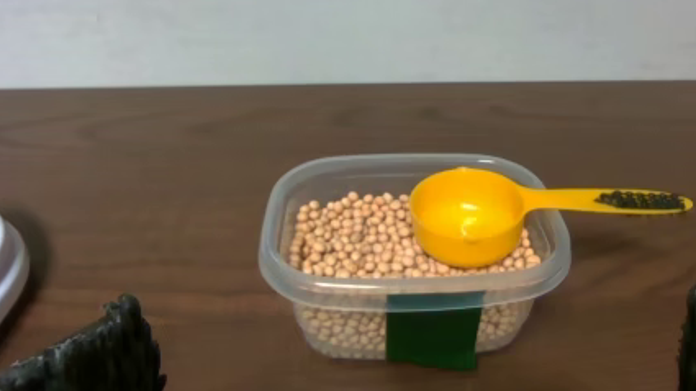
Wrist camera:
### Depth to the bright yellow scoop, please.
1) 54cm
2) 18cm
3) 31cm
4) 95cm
3

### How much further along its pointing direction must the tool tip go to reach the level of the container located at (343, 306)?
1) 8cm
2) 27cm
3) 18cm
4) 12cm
4

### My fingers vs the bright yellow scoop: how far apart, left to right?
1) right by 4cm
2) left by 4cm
1

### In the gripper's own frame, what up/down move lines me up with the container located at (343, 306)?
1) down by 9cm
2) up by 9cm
1

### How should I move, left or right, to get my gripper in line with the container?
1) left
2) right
1

